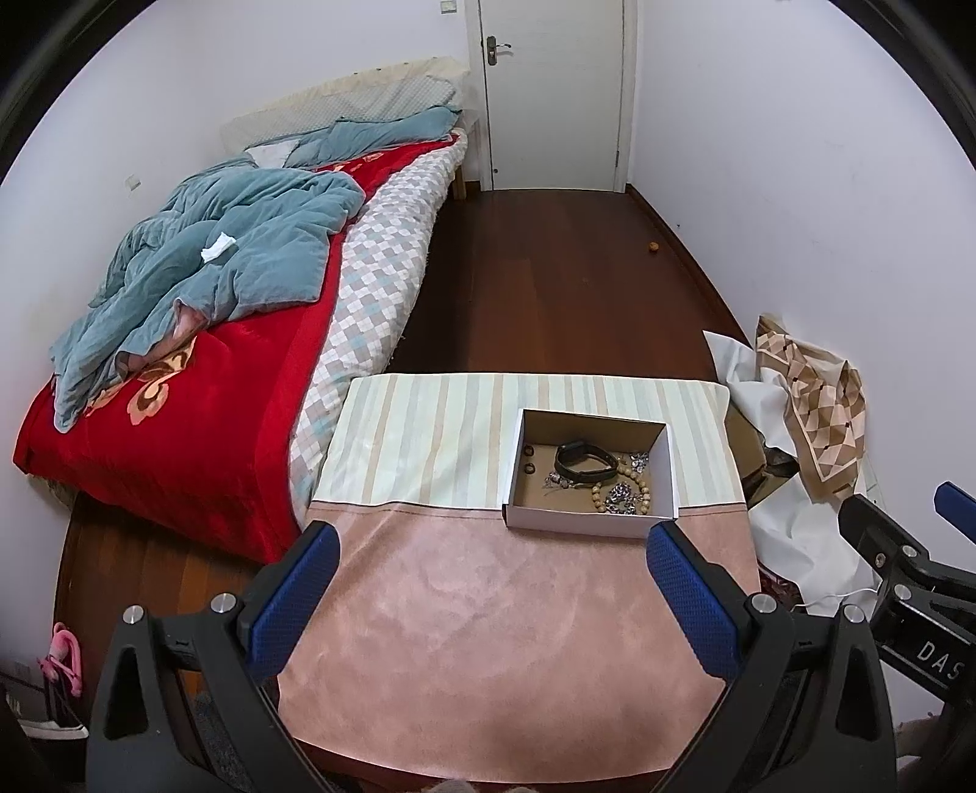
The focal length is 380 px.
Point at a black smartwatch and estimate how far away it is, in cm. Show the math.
Location: (574, 452)
Opposite edges: (556, 451), (612, 476)
Apparent size = sqrt((612 - 556)**2 + (476 - 451)**2) = 61 px
Actual size ~ 7.4 cm
Depth = focal length * actual size / apparent size = 380 * 7.4 / 61 = 46.1 cm
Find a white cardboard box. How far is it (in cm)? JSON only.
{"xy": [526, 494], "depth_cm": 44.1}
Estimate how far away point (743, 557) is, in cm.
36.5
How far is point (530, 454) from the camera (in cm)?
47.0
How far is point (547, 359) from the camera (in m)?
1.185
